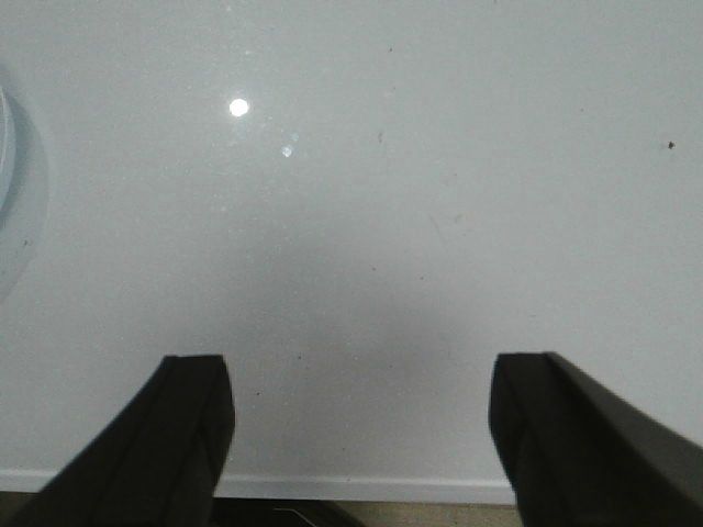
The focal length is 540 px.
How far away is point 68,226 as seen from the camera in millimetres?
297

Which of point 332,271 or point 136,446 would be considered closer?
point 136,446

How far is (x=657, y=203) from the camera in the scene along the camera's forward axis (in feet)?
0.920

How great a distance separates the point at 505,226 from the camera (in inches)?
11.11

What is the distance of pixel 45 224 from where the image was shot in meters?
0.299

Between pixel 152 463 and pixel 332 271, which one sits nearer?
pixel 152 463

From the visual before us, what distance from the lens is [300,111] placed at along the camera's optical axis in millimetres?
308

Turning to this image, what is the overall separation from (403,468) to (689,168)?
0.212 metres

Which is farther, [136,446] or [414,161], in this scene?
[414,161]

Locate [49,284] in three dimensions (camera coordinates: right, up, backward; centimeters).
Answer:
(-15.8, -1.8, -28.9)

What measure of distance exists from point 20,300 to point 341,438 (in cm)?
18.3

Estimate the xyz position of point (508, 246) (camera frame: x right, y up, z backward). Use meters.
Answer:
(0.082, 0.002, -0.279)

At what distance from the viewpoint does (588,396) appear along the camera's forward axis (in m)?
0.089

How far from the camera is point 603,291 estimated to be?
270mm

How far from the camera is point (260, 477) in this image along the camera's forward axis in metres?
0.256

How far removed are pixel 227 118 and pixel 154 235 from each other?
78 millimetres

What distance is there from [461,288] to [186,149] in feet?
0.558

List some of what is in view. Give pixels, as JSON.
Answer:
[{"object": "plate", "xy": [4, 148]}]
